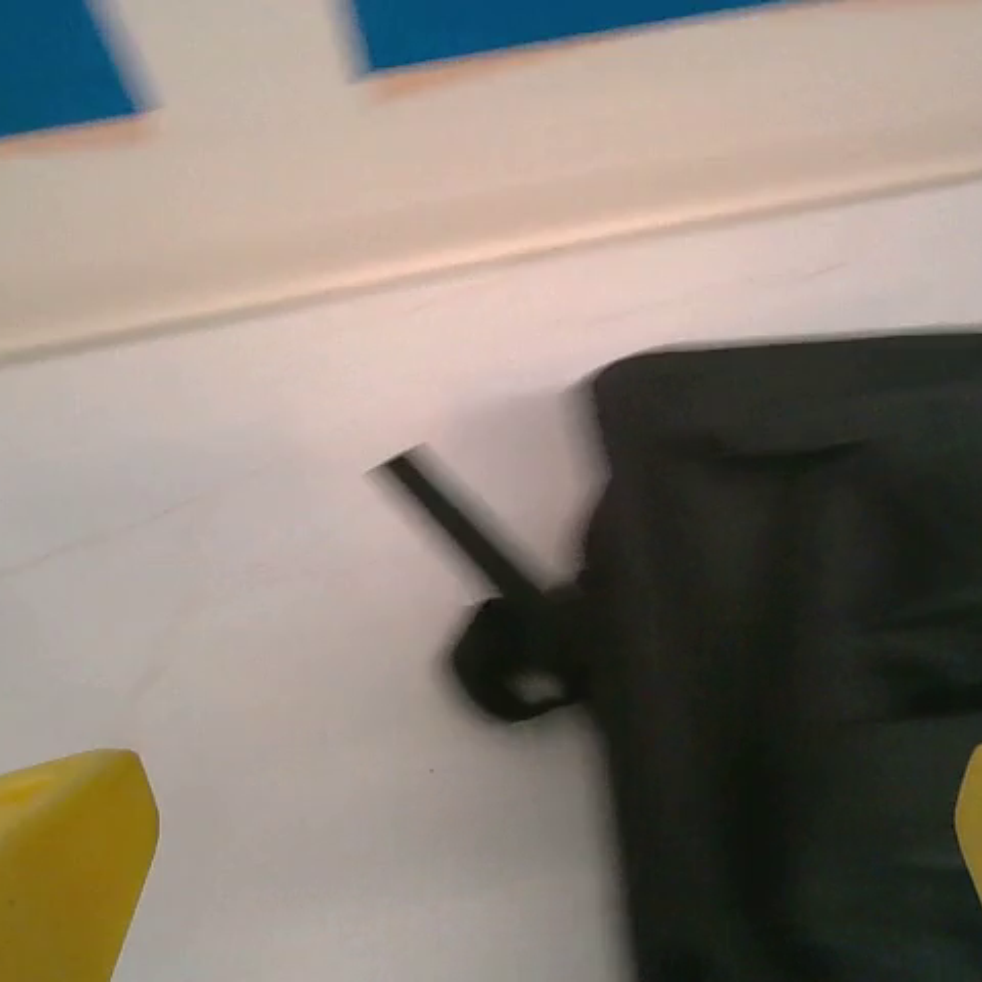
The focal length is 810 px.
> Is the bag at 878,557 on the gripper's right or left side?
right
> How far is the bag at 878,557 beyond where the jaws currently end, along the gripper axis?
12.5cm
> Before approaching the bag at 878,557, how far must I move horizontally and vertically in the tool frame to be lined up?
9.2cm to the right, then 4.2cm down
